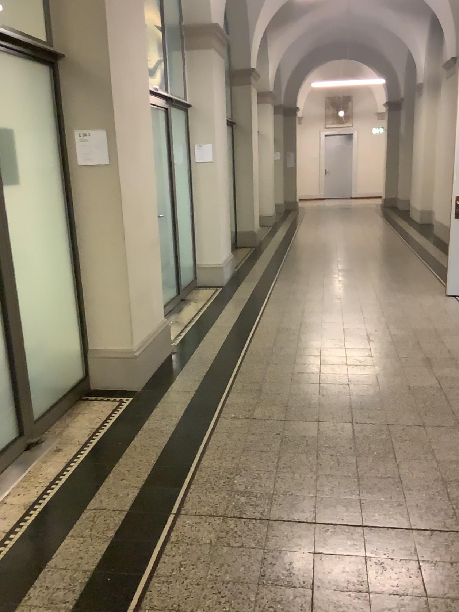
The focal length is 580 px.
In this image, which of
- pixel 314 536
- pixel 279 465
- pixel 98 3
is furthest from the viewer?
pixel 98 3

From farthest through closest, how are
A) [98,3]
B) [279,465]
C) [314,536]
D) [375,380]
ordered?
[375,380]
[98,3]
[279,465]
[314,536]

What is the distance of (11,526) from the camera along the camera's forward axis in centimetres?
254

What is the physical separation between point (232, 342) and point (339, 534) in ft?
8.71

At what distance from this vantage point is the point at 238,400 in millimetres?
3806

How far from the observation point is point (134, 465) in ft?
9.95

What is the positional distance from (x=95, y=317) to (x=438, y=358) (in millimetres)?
2562

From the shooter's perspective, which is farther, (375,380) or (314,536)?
(375,380)

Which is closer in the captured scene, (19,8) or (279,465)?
(279,465)

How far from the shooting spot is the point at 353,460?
299 cm

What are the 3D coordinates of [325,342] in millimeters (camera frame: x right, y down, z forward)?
(805, 305, 4843)

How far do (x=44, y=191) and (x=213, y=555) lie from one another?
7.55 feet

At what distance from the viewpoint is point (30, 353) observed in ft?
10.8

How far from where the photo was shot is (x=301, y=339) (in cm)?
494

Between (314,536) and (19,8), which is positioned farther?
(19,8)

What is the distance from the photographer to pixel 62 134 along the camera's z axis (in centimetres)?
370

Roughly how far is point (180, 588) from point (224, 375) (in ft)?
7.18

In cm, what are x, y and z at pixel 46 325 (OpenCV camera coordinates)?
(-112, 12, 356)

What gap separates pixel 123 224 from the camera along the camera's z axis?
3.85 metres

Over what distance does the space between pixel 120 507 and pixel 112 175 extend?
2.13 meters

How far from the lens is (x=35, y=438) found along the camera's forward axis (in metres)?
3.29

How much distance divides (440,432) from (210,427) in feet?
4.29

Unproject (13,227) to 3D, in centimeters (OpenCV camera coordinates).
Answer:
(-115, -42, 311)
